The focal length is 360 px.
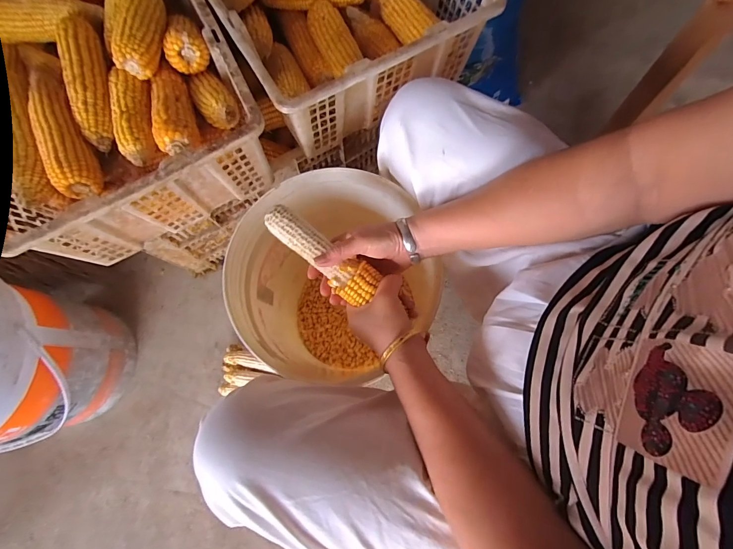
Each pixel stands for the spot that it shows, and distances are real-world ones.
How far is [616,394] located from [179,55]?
603mm

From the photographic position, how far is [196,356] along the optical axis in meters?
0.847

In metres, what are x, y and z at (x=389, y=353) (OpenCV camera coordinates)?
(0.024, 0.081, 0.372)

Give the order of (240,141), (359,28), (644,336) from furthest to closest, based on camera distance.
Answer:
(359,28) > (240,141) > (644,336)

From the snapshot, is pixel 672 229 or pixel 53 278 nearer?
pixel 672 229

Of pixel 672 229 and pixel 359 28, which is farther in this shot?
pixel 359 28

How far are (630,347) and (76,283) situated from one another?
1004 mm

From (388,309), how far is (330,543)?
0.215 metres

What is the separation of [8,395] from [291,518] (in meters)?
0.493

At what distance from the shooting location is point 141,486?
0.797m

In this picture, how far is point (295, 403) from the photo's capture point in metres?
0.348

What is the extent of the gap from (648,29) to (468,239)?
1211 mm

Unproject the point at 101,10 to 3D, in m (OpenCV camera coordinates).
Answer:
(-0.379, -0.379, 0.521)

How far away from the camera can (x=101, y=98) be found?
47.8cm

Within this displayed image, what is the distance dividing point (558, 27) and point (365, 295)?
1164mm

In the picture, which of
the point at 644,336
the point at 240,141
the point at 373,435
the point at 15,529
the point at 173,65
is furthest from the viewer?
the point at 15,529

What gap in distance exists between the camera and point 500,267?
0.423 metres

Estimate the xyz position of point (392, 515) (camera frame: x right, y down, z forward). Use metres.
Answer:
(0.022, 0.205, 0.308)

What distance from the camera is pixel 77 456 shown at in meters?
0.817

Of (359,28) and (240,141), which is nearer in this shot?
(240,141)

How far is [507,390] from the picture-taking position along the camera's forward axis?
0.332 meters

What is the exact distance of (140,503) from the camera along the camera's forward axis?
0.778 m

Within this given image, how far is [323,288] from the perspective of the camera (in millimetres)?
446
